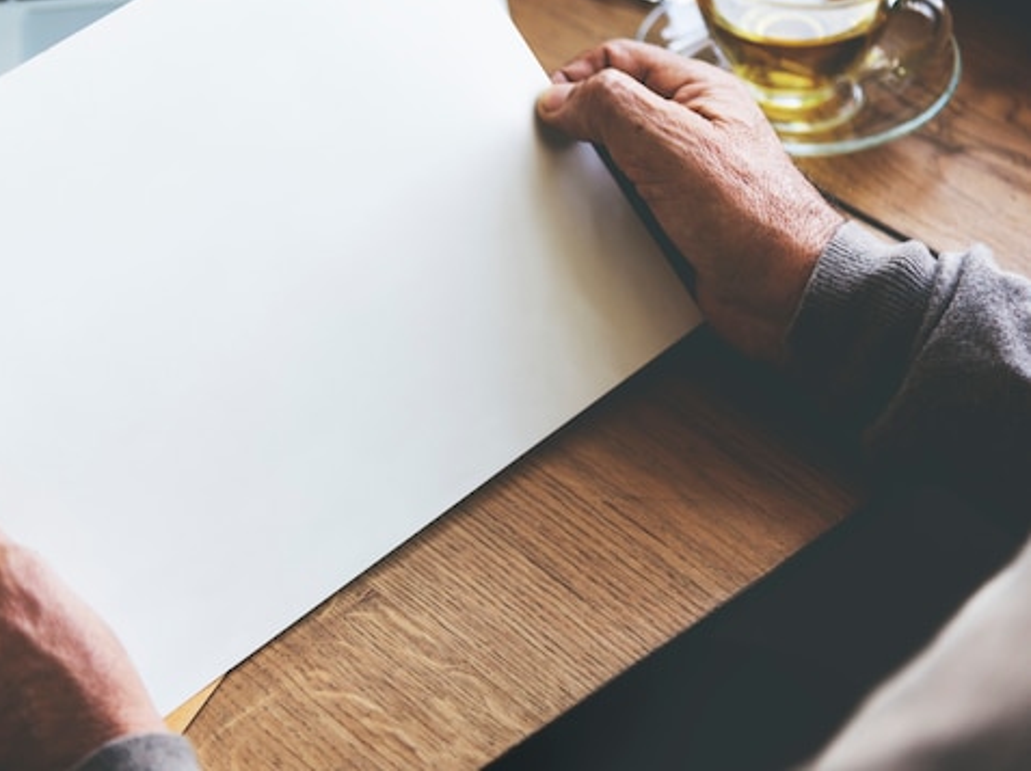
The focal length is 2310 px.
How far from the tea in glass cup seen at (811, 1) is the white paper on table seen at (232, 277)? Approx. 290 millimetres.
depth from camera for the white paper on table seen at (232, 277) Approx. 821 millimetres.
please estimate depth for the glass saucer Approx. 956 millimetres.
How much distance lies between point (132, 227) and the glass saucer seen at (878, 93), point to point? Approx. 332 millimetres.
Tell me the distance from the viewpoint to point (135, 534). Approx. 796 millimetres.
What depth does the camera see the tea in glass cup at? Approx. 952 millimetres.
